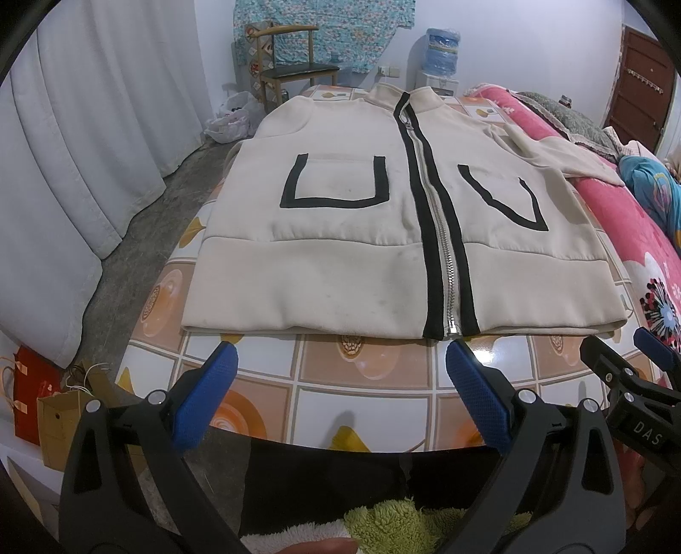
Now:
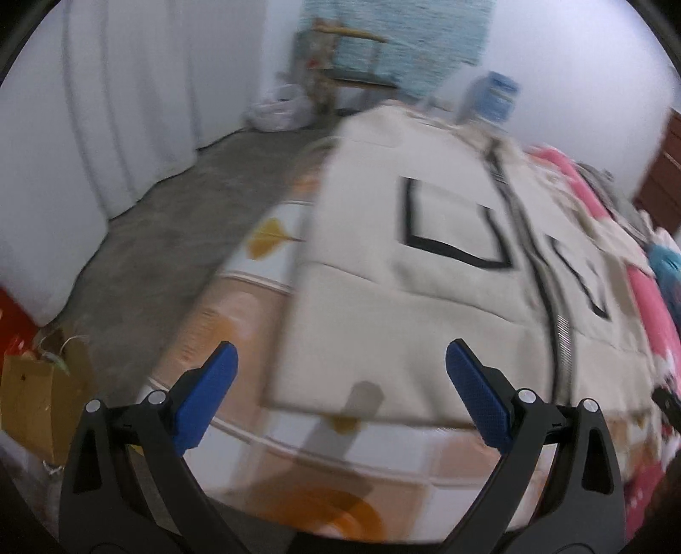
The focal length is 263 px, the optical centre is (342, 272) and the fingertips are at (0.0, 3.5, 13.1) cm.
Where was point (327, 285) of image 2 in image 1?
[212, 249]
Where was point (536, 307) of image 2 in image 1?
[414, 228]
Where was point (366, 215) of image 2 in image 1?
[255, 194]
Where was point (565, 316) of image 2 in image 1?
[454, 232]
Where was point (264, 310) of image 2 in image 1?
[184, 277]
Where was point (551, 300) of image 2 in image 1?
[435, 220]
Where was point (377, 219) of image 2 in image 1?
[263, 195]
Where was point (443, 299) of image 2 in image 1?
[308, 239]
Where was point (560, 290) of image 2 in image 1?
[452, 209]
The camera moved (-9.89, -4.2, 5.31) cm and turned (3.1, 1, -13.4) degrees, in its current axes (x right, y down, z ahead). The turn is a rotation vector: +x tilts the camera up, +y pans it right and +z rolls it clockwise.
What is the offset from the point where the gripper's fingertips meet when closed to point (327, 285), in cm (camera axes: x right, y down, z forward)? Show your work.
In image 1: (212, 249)
Lens distortion: too large to triangulate
Estimated depth: about 15.9 cm
Right of the camera = (x - centre x) * depth / focal length = (327 - 342) * 15.9 / 263 = -0.9 cm
Down from the camera = (y - centre y) * depth / focal length = (285 - 272) * 15.9 / 263 = 0.8 cm
Offset = (right, down, depth) - fingertips = (-0.9, 0.8, 15.9) - (0.0, 3.5, 13.1) = (-0.9, -2.7, 2.8) cm
Would the fingertips close on that exact spot? no
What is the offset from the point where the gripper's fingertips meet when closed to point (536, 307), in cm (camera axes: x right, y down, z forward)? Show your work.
In image 1: (414, 228)
Lens distortion: too large to triangulate
Estimated depth: about 18.0 cm
Right of the camera: about 16.9 cm
Down from the camera: about 3.0 cm
Offset = (right, down, depth) - fingertips = (16.9, 3.0, 18.0) - (0.0, 3.5, 13.1) = (16.9, -0.5, 4.9) cm
Would the fingertips close on that exact spot? no
